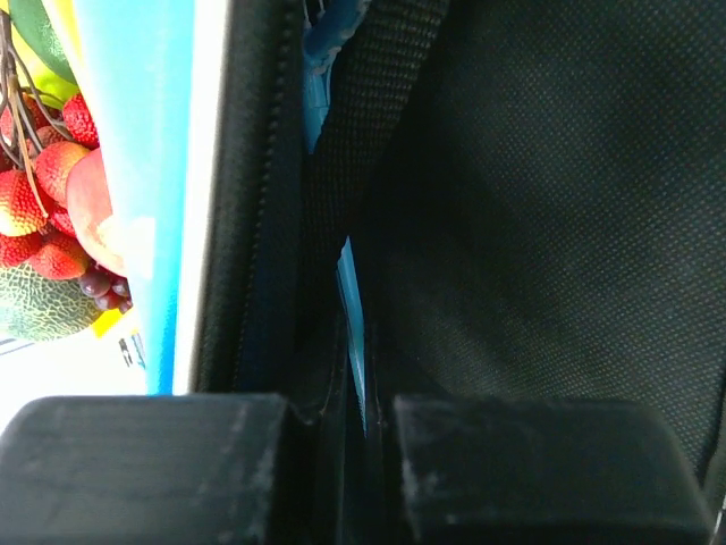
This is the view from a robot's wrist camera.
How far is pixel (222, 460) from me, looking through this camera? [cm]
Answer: about 3.4 centimeters
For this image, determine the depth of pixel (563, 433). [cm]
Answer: about 3.3 centimeters
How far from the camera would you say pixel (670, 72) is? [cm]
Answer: about 8.5 centimeters
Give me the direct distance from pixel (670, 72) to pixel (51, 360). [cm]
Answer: about 99.3 centimeters
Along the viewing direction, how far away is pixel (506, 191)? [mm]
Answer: about 118 millimeters
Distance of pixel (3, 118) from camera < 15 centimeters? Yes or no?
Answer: no
